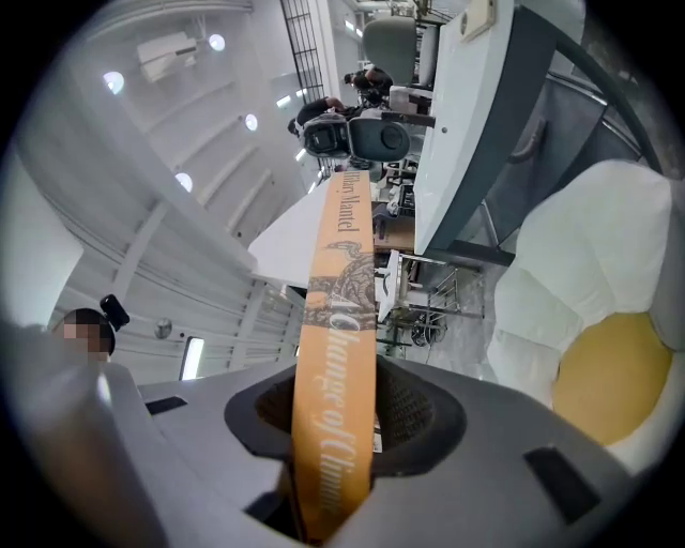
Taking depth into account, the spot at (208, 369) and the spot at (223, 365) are 31.5 centimeters apart.
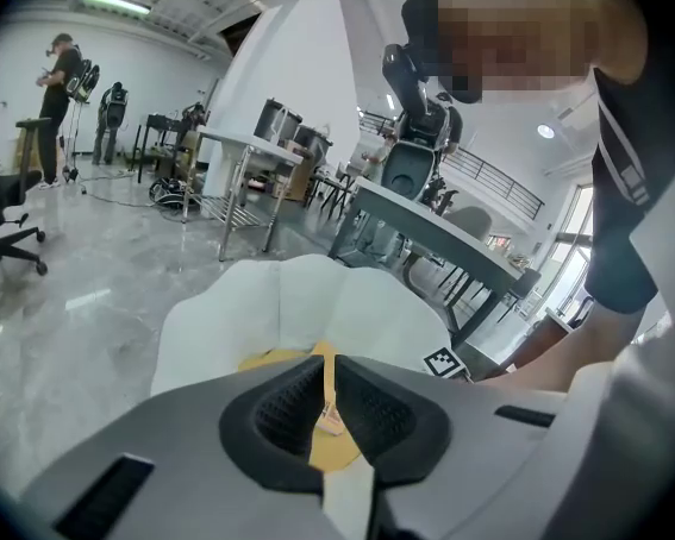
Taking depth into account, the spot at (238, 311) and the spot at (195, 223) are 147.9 centimeters apart.
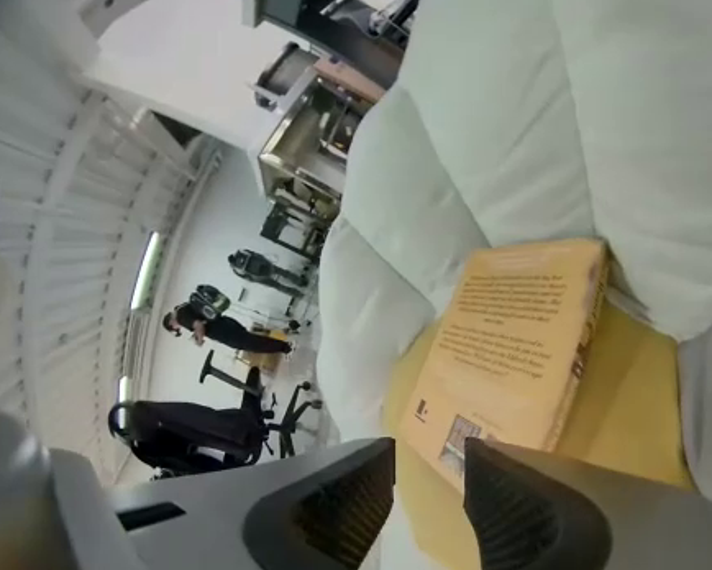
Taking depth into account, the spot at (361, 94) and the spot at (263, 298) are 393.3 centimeters apart.
